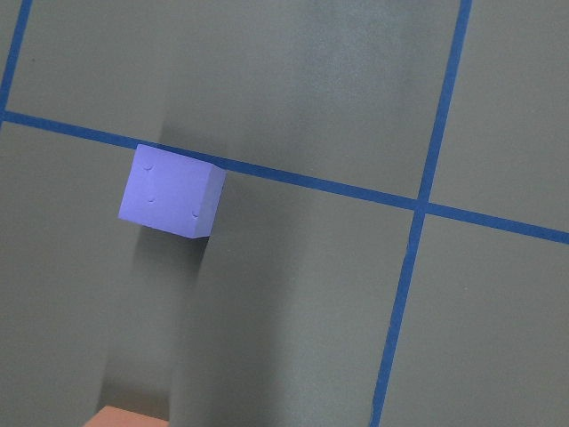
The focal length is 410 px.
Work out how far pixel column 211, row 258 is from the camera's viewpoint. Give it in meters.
0.375 meters

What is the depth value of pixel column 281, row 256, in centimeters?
37.2 centimeters

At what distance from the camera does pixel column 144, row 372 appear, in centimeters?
37.4 centimeters

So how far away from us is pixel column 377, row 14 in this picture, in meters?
0.375 meters

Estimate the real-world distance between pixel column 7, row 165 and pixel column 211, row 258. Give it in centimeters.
21.2 centimeters

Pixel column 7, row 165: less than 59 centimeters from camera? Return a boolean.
true

